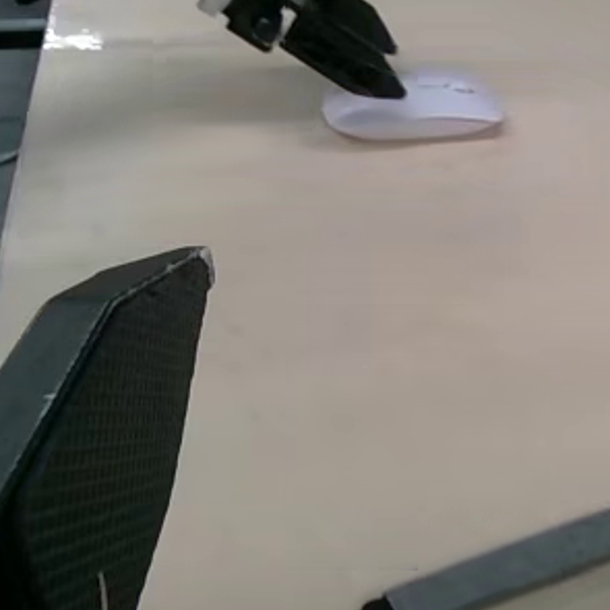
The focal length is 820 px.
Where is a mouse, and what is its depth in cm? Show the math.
Position in the image: (412, 104)
Endpoints: (323, 106), (499, 106)
Span in the image = 499 − 323 = 176 px
Physical span ≈ 10.8 cm
Depth = focal length × physical span ÷ span in the image = 820 × 10.8 ÷ 176 = 50.3 cm
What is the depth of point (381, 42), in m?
0.476
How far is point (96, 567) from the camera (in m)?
0.068
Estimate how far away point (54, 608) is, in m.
0.061
